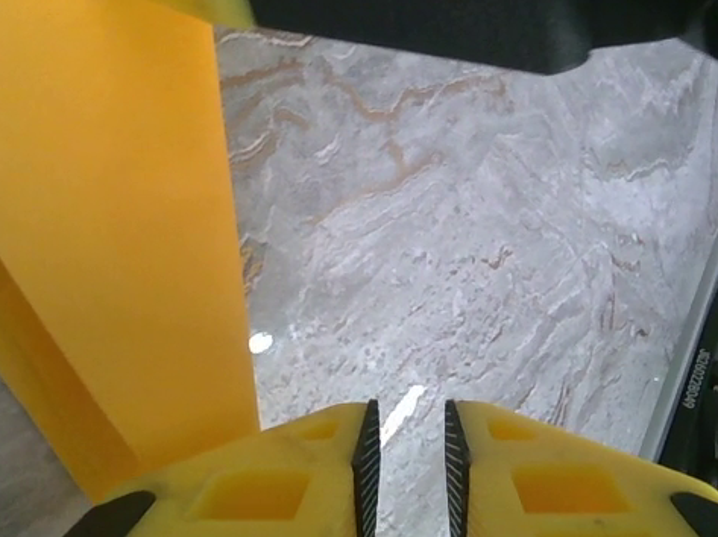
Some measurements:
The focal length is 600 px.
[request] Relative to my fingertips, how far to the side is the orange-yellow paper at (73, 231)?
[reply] Maybe 4.7 centimetres to the left.
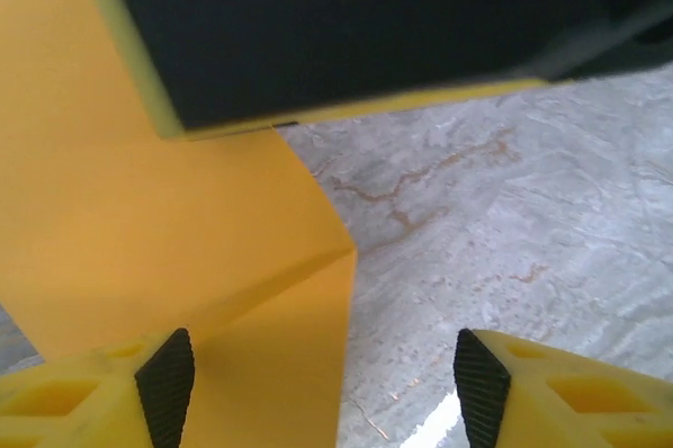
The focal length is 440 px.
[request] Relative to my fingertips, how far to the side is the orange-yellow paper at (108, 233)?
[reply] Maybe 6.7 centimetres to the left.
